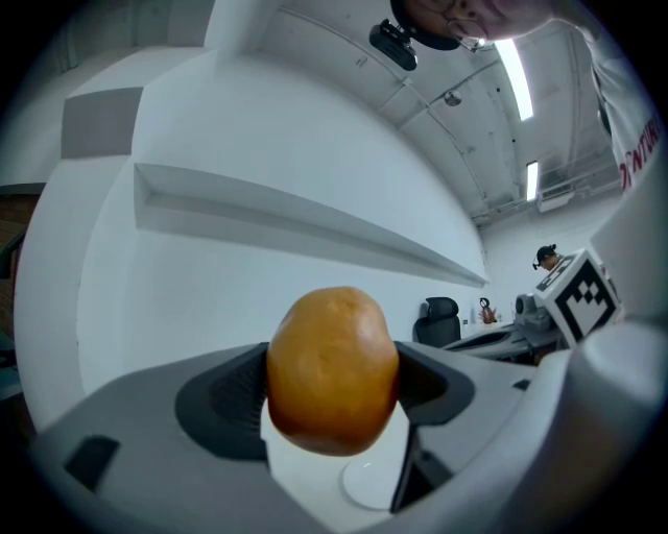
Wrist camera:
Is the spot at pixel (258, 261) or the food the nearer one? the food
Report the depth value at the spot at pixel (411, 141). Report lengths in centimeters. Roughly is fine. 161 cm
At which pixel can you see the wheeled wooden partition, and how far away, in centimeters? I can't spot any wheeled wooden partition.
